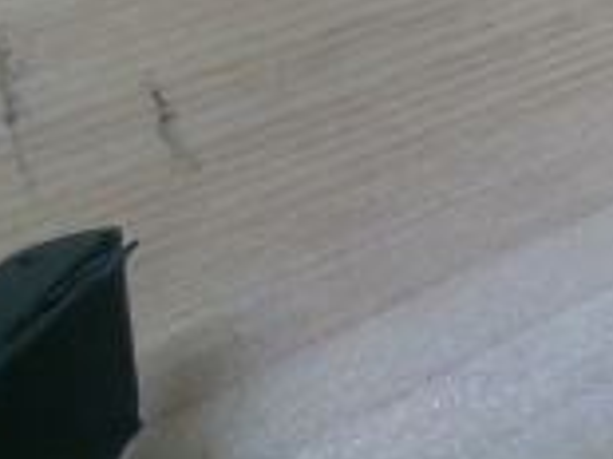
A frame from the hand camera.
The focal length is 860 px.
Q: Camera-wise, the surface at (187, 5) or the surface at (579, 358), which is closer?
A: the surface at (579, 358)
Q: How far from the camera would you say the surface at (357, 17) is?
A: 13.5 cm
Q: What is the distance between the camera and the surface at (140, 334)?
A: 11.5 cm
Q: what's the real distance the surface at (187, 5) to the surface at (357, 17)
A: 2.7 cm
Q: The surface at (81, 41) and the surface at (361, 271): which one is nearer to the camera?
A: the surface at (361, 271)
